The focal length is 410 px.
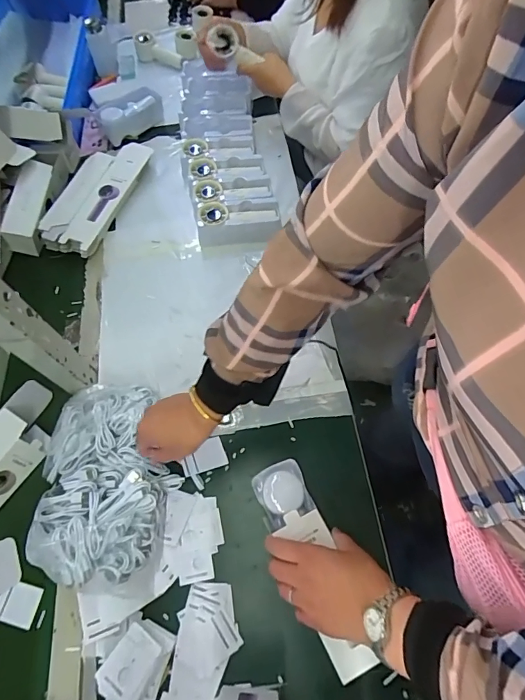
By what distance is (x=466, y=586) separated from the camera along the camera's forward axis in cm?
39.9

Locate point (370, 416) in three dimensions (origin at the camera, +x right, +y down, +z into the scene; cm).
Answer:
(35.1, 21.1, 138.9)

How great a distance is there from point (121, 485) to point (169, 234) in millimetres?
481

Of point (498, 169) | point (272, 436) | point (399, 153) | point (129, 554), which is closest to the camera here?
point (498, 169)

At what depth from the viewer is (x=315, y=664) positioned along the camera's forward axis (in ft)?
1.765

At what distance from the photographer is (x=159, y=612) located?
55.1 cm

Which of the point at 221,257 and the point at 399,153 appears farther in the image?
the point at 221,257

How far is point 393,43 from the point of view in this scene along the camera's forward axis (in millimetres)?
663

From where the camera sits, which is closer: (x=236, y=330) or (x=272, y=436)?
(x=236, y=330)

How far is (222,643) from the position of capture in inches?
21.08

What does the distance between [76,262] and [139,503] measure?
504 mm

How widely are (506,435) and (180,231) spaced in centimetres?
71.8

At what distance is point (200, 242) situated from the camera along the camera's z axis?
779mm

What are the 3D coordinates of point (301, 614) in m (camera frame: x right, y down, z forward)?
(0.041, 0.291, 0.480)

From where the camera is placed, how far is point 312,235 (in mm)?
328

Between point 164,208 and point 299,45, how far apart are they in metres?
0.443

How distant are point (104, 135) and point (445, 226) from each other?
0.947 m

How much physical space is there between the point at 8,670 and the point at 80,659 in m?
0.099

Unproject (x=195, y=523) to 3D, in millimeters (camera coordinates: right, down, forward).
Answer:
(-96, 240, 588)

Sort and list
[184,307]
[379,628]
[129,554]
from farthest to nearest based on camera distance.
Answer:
[184,307]
[129,554]
[379,628]

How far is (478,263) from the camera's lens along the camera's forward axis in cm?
20.1

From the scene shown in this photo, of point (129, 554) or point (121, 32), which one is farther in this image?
point (121, 32)

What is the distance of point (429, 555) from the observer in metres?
0.792
